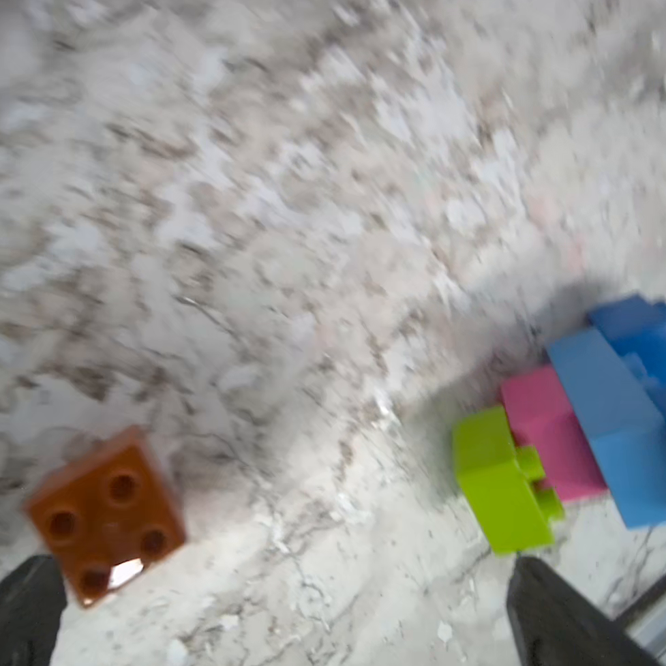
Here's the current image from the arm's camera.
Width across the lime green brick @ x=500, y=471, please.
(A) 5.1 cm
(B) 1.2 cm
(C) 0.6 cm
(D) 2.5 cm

D

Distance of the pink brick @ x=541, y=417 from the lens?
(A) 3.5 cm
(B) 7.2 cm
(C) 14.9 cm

C

